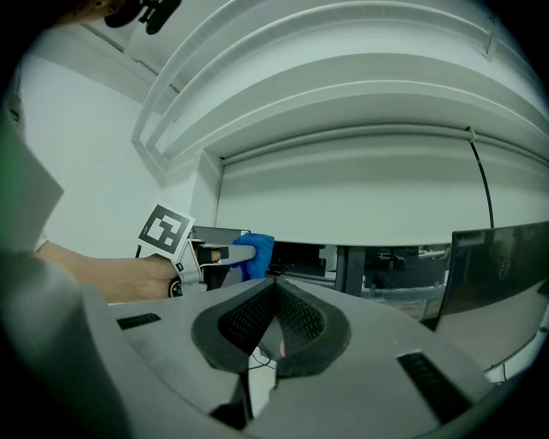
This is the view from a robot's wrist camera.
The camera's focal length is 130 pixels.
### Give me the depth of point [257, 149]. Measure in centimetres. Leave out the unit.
82.8

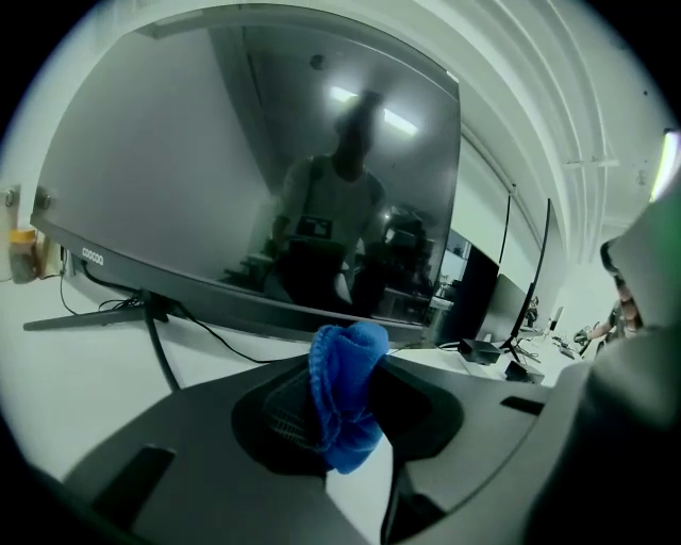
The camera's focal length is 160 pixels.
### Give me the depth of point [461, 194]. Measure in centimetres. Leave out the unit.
63.3

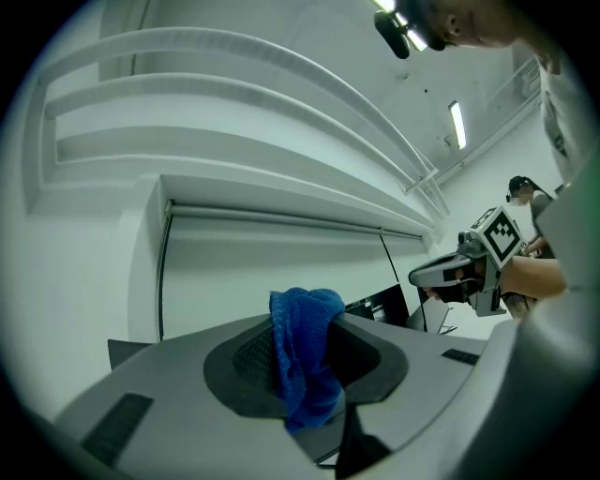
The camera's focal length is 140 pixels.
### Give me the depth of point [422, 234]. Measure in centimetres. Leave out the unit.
231.6

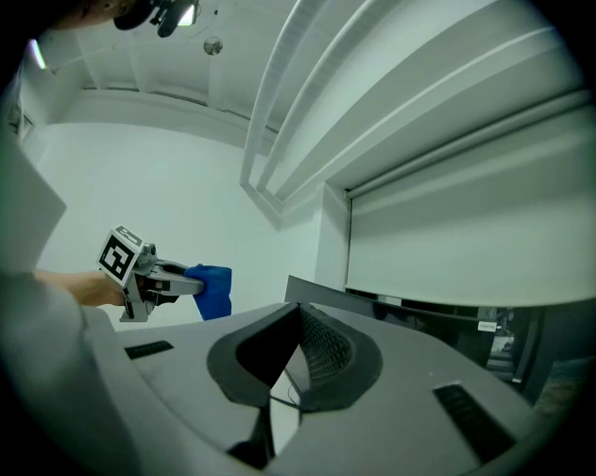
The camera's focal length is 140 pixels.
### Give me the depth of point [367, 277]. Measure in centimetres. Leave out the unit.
68.8

